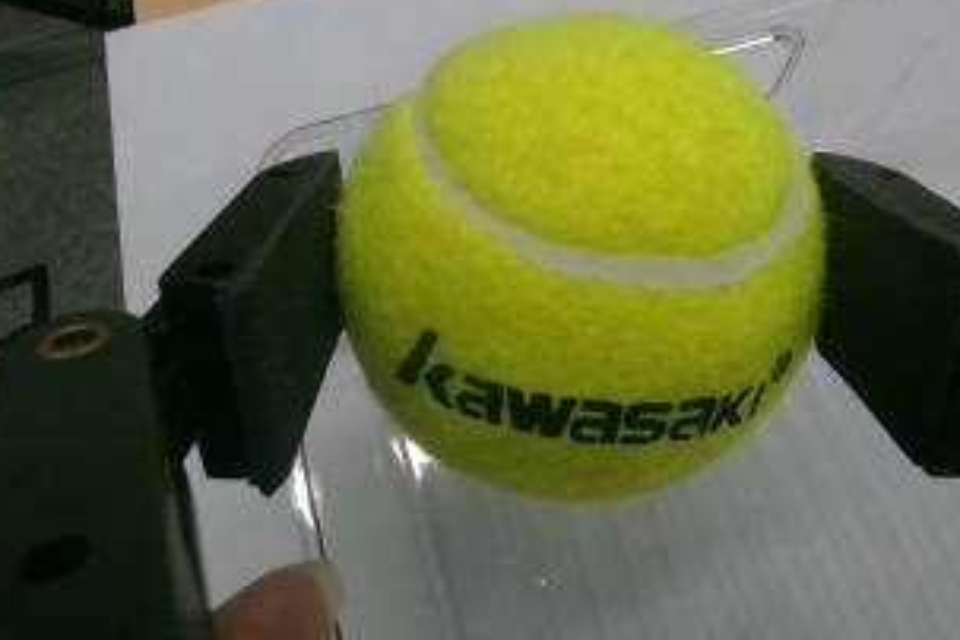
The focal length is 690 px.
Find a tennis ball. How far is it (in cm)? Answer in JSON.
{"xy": [581, 217], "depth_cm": 8.2}
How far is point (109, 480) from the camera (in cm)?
5.7
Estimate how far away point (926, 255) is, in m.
0.083
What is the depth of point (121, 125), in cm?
23.5
